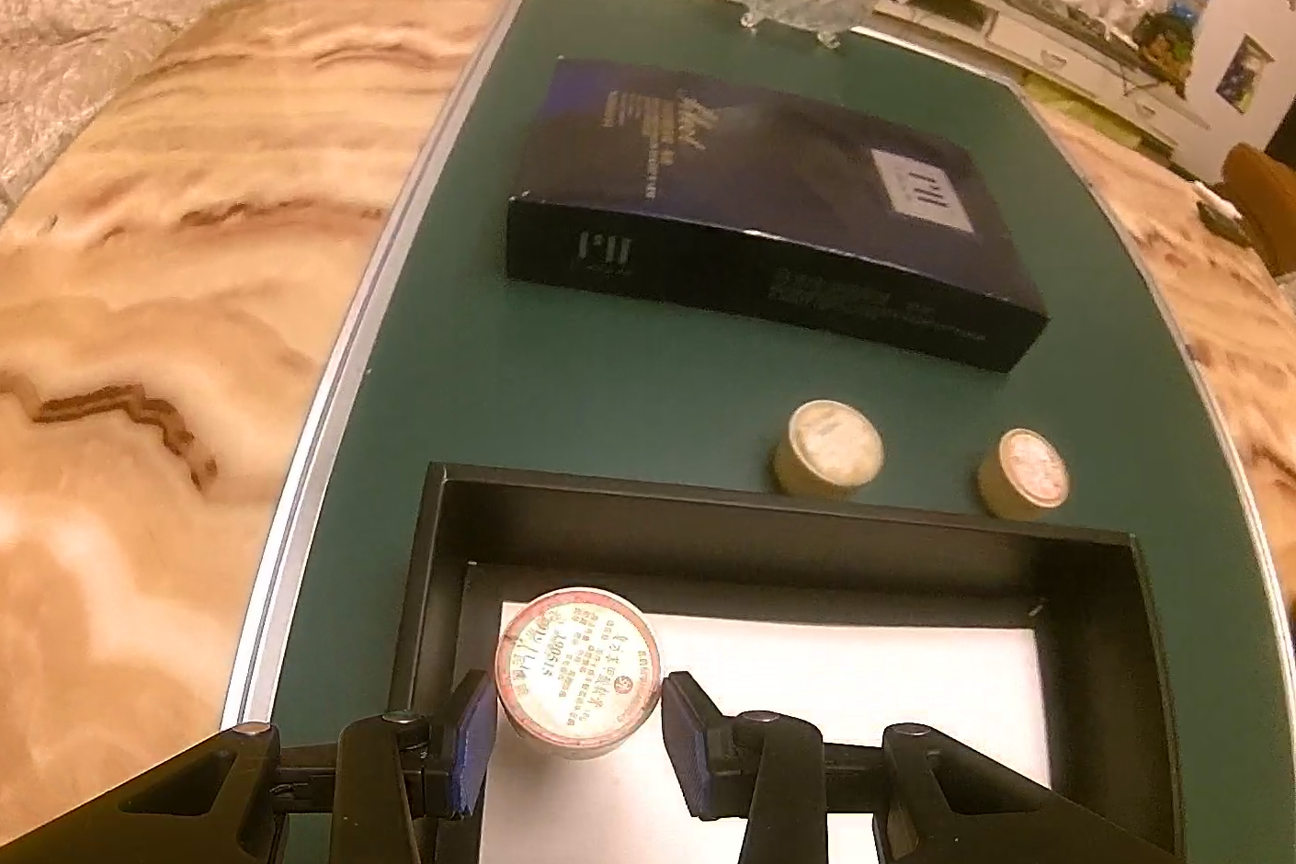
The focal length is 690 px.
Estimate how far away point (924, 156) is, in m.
0.327
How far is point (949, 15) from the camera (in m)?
1.316
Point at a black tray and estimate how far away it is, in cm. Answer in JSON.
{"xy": [496, 533], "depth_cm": 21.8}
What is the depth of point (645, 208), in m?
0.270
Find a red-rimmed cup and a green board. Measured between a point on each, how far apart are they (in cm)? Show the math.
Red-rimmed cup: pixel (578, 670), depth ≈ 14.9 cm
Green board: pixel (486, 371), depth ≈ 28.2 cm
Difference in the image plane ≈ 10.3 cm
Depth difference = 28.2 - 14.9 = 13.3 cm
Total distance = √(difference in the image plane² + depth difference²) = √(10.3² + 13.3²) = 16.8 cm
